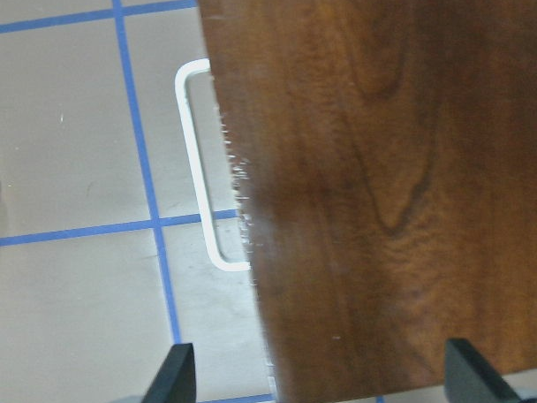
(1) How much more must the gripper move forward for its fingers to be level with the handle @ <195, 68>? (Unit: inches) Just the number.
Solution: 6.7
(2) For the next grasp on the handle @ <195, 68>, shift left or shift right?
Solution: left
